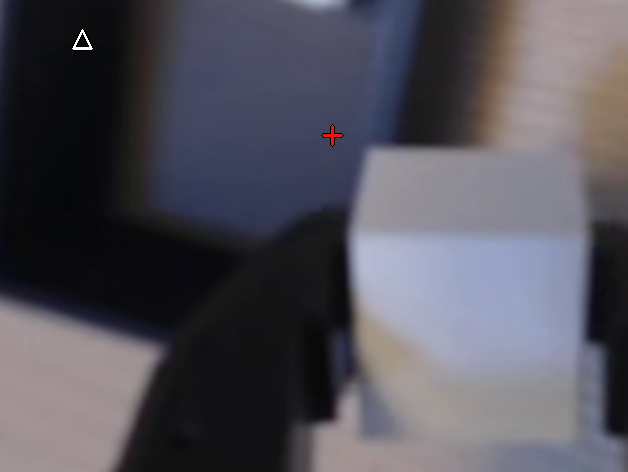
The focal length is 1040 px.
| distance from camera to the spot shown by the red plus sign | 16.3 centimetres |
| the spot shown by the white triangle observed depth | 15.9 centimetres |
